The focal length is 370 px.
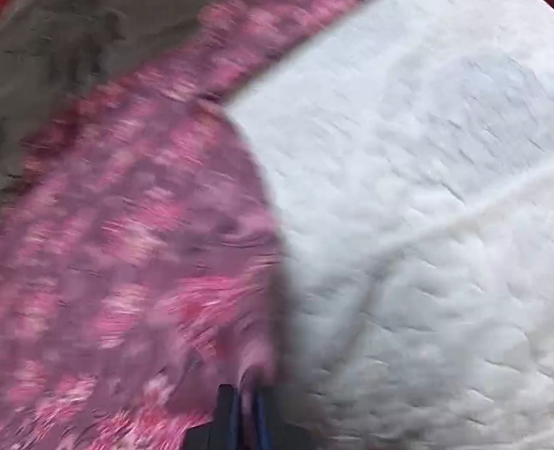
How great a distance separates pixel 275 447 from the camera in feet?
0.247

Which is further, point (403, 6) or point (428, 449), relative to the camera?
point (403, 6)

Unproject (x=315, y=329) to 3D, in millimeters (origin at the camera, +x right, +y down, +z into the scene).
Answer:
(17, 45, 157)

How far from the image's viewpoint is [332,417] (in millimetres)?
144

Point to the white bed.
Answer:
(505, 249)

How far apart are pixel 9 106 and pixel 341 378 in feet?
1.952

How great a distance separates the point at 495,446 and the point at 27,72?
64.4 centimetres

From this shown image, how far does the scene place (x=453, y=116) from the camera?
0.172 metres

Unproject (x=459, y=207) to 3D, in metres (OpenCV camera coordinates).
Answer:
(0.080, -0.011, 0.150)

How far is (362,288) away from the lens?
15.4cm

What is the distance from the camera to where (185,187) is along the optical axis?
0.246 meters

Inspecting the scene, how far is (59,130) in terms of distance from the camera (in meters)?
0.432

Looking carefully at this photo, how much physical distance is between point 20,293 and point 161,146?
0.206 meters

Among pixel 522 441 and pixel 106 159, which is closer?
pixel 522 441

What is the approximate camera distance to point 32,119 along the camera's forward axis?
458 millimetres

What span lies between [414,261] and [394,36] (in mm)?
168

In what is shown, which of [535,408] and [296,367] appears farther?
[296,367]

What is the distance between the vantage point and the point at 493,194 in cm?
14.5
